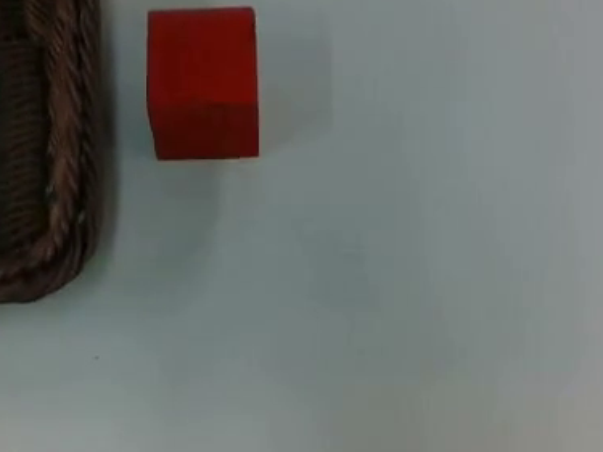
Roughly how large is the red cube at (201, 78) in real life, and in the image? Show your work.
Actual span: about 6.5 cm
Edges: (200, 10), (204, 158)
Apparent span = sqrt((204 - 200)^2 + (158 - 10)^2) = 148 px
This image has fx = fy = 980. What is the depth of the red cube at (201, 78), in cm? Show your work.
Distance = focal length * actual span / apparent span = 980 * 6.5 / 148 = 43.0 cm
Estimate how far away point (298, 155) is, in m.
0.45
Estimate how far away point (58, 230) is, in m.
0.38
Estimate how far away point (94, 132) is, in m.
0.40
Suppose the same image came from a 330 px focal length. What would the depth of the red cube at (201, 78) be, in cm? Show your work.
Distance = focal length * actual span / apparent span = 330 * 6.5 / 148 = 14.5 cm
